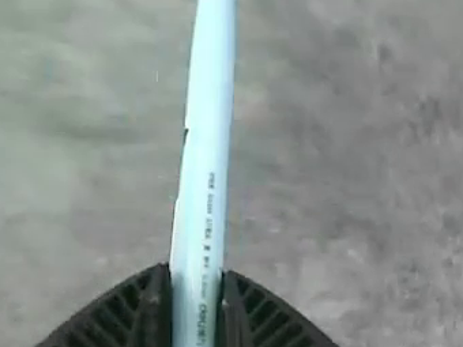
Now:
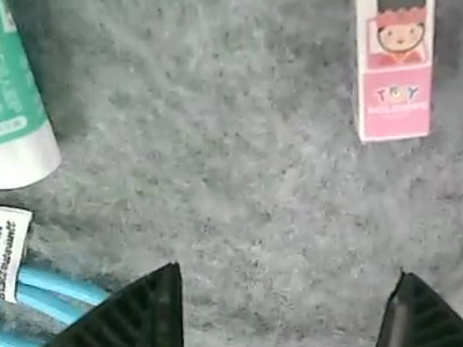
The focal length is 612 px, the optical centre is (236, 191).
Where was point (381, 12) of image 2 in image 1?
out of view
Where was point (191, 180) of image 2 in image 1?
out of view
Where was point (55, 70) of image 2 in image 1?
out of view
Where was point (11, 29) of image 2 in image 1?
out of view
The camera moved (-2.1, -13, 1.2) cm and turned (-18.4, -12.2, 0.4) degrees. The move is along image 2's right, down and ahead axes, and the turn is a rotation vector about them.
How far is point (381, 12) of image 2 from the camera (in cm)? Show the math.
Match in image 1: out of view, so can't triangulate
Depth ≈ 13.0 cm
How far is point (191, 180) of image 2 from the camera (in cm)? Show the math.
Match in image 1: out of view, so can't triangulate
Depth ≈ 16.7 cm
